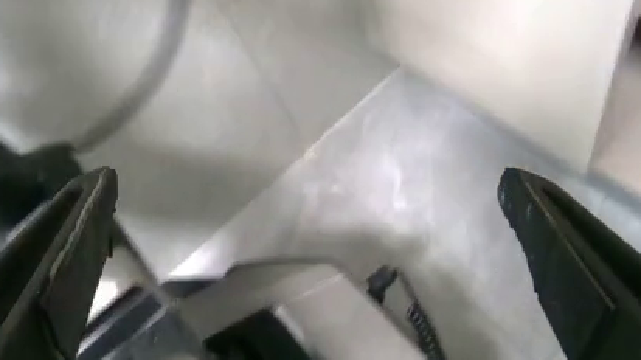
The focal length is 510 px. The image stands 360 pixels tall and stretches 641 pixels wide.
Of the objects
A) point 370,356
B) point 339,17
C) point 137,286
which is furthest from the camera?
point 339,17

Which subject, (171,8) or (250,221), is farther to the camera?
(250,221)

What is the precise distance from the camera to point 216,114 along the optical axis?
2.793ft

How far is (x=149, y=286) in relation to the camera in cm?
51.2

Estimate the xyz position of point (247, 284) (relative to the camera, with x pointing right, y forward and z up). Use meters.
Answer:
(-0.105, 0.712, -0.150)

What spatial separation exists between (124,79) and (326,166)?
47.8 centimetres

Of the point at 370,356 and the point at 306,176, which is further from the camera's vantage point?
the point at 306,176

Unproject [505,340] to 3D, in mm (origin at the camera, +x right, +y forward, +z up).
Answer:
(284, 802, -250)

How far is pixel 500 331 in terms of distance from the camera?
0.808m

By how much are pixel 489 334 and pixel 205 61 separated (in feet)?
2.013

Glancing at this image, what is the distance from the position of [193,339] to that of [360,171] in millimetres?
589

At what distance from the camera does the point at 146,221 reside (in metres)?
0.909

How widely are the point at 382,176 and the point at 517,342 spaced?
1.239 ft

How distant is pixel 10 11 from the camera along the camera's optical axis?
1.816 ft

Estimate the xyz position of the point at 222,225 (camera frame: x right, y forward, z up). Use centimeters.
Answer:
(-20.9, 105.9, -9.8)

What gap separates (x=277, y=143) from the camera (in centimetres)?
99.0

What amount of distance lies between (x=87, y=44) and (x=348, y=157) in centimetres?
56.5

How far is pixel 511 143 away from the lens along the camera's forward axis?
3.098 ft

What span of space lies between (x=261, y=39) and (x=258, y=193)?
1.210 feet

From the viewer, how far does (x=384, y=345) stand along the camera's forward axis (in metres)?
0.666

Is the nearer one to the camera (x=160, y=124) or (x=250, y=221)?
(x=160, y=124)

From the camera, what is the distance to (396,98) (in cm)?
107.0

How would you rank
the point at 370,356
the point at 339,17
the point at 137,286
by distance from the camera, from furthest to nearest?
the point at 339,17 → the point at 370,356 → the point at 137,286
